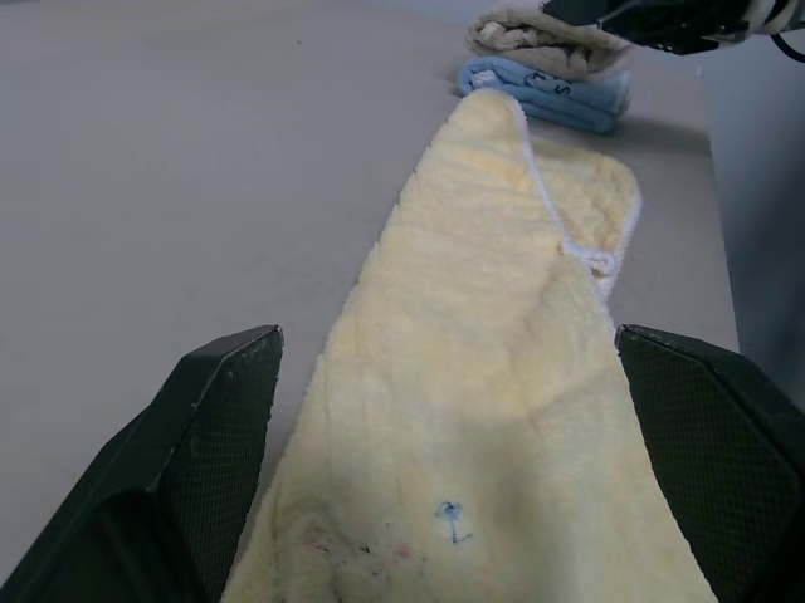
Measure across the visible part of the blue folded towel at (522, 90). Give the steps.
Actual size ~ 15.6 cm
Edges: (460, 82), (627, 105)
Size in pixels = sqrt((627 - 460)**2 + (105 - 82)**2) = 169 px
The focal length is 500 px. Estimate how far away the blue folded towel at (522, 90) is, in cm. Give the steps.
Distance from the camera = focal length * actual size / size in pixels = 500 * 15.6 / 169 = 46.2 cm
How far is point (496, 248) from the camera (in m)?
0.26
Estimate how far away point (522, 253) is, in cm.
26.2
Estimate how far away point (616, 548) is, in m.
0.15
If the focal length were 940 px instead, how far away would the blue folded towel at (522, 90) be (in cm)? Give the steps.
Distance from the camera = focal length * actual size / size in pixels = 940 * 15.6 / 169 = 86.8 cm
